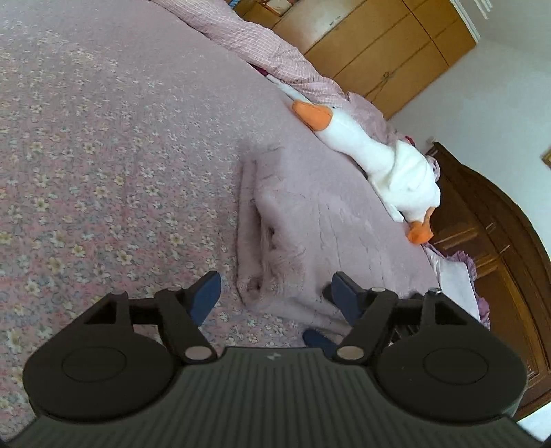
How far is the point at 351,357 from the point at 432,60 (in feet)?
11.390

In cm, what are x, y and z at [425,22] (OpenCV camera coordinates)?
(173.0, -224.3, 193.6)

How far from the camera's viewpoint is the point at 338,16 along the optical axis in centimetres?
204.7

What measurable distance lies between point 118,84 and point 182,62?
21.6 cm

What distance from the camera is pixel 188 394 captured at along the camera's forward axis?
0.045 metres

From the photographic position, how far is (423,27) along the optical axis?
1987mm

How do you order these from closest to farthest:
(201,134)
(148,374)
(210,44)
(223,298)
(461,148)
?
(148,374)
(223,298)
(201,134)
(210,44)
(461,148)

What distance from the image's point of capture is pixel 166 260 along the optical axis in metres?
0.170

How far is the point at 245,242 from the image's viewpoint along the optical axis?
23.7cm

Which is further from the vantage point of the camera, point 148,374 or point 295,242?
point 295,242

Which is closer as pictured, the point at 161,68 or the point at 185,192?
the point at 185,192

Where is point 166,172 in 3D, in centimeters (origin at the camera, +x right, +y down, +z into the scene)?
(-10.0, -4.2, 22.4)

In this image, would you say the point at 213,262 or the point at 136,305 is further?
the point at 213,262

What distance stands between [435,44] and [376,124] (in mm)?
2186

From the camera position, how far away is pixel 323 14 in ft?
6.708

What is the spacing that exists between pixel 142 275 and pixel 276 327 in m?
0.114

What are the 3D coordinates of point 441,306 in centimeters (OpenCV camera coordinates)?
(6.3, 3.4, 7.9)

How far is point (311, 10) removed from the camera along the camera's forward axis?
6.628 ft

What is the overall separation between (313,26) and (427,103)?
60.35 inches

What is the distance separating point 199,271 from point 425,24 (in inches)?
133.26

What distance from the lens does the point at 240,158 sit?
34.3 centimetres

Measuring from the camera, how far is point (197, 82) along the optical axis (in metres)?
0.395

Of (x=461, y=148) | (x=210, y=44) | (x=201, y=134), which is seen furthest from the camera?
(x=461, y=148)
